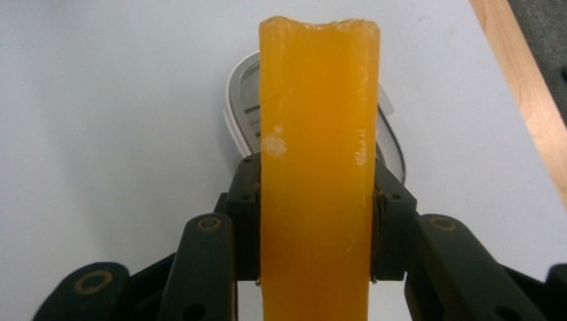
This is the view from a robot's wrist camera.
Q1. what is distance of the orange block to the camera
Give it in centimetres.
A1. Estimated at 7.3 centimetres.

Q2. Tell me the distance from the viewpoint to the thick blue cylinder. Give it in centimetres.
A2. This photo doesn't show any thick blue cylinder.

